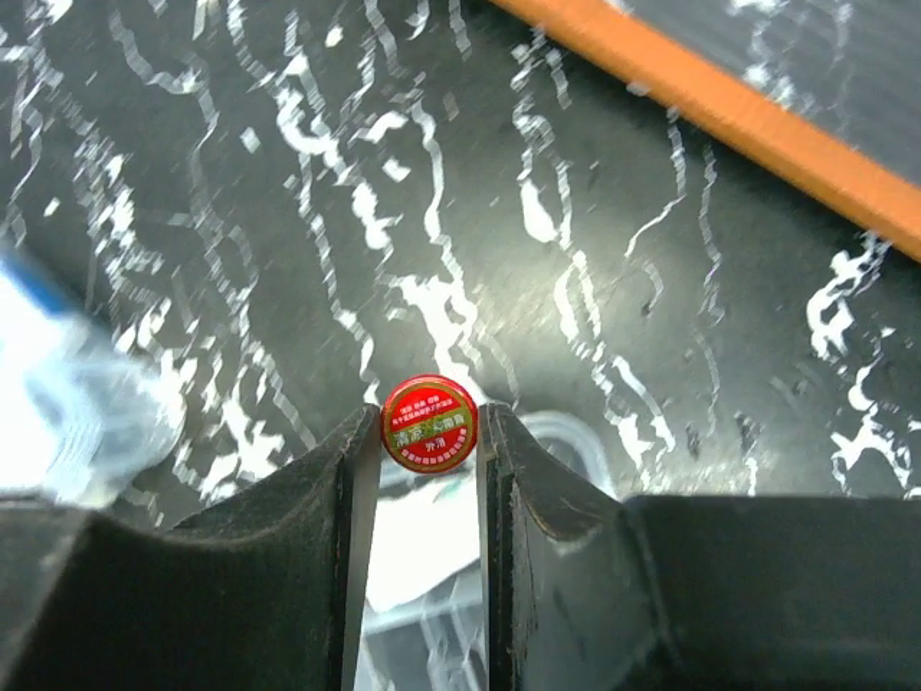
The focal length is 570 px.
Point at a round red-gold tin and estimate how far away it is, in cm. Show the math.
Location: (429, 413)
Edge pixels: (429, 375), (429, 472)
Apparent span = 472 - 375 = 97 px
Actual span ~ 2.6 cm
Distance = focal length * actual span / apparent span = 570 * 2.6 / 97 = 15.3 cm
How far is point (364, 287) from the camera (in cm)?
24.7
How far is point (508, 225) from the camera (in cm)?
24.1
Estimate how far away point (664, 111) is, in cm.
23.5
